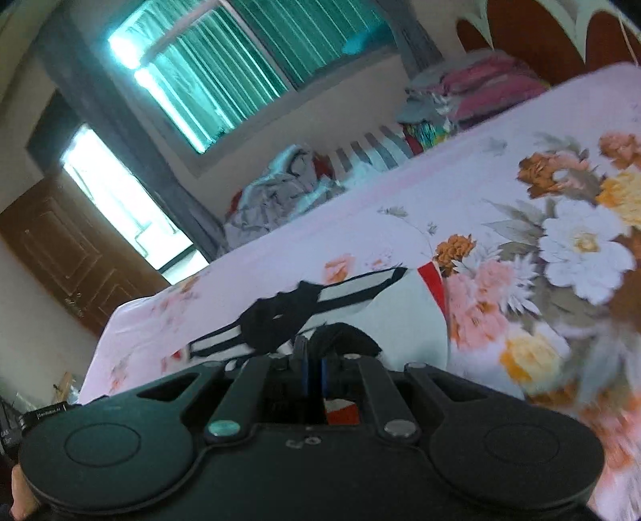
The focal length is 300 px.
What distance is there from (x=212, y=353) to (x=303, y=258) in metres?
0.224

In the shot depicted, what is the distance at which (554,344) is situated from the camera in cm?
19.4

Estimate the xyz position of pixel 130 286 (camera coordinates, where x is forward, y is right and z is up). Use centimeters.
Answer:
(225.0, -163.7, -11.3)

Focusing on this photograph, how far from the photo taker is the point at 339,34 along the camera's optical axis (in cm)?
153.4

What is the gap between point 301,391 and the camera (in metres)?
0.093

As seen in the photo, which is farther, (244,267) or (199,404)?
(244,267)

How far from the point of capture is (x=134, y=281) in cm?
230.5

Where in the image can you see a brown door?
(60, 253)

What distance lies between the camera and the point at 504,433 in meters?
0.049

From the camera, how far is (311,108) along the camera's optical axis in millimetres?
1627

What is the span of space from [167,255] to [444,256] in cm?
353.9

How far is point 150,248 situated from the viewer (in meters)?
3.552

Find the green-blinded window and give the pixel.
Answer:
(248, 68)

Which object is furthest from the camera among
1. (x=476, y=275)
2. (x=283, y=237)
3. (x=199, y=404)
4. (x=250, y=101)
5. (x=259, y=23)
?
(x=250, y=101)

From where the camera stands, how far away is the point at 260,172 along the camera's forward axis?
6.092ft

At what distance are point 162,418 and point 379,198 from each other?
0.504m

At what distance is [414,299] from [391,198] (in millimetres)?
242

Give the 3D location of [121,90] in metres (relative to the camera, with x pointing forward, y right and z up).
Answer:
(1.427, -1.343, 1.260)

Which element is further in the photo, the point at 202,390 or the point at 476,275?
the point at 476,275
